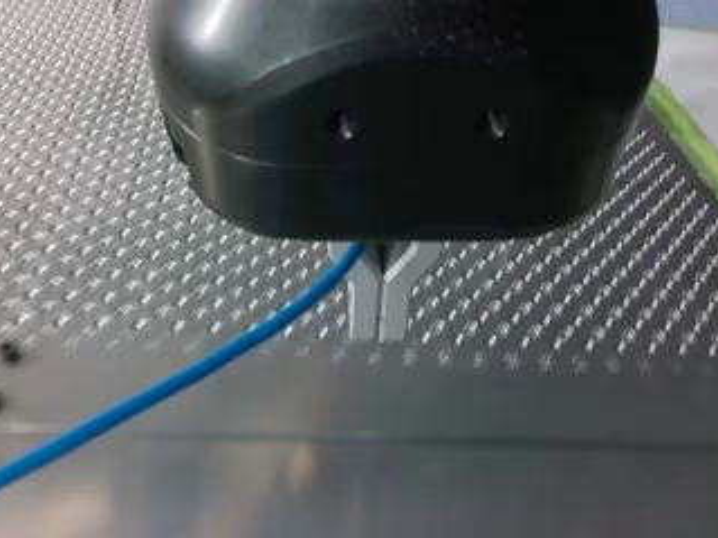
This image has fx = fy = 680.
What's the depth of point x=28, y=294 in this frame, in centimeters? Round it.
Somewhere near 37 cm.
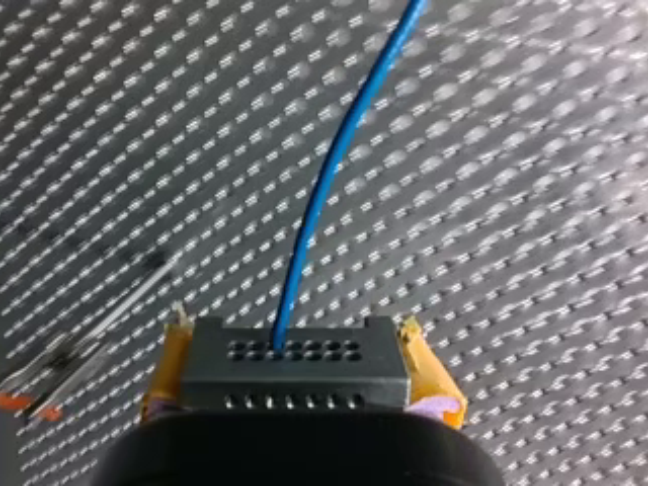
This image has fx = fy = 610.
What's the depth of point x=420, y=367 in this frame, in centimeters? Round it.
Somewhere near 12 cm.
